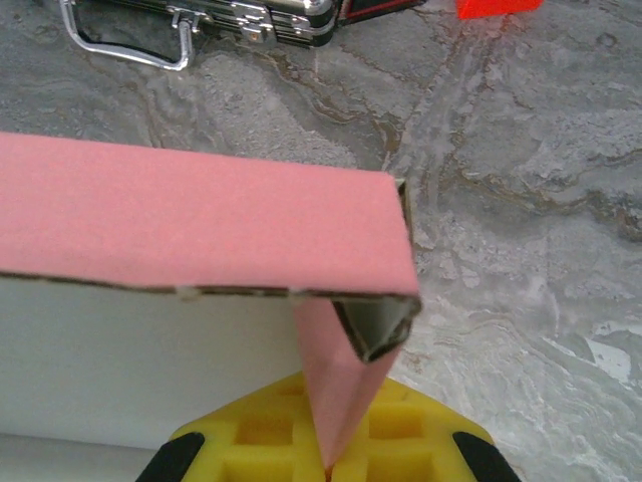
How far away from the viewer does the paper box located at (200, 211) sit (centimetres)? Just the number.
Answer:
5.1
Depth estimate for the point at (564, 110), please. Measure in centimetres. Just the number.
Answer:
28.8
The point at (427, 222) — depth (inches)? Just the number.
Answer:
11.2
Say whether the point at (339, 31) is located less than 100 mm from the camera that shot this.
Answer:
No
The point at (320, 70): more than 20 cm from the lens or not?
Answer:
Yes
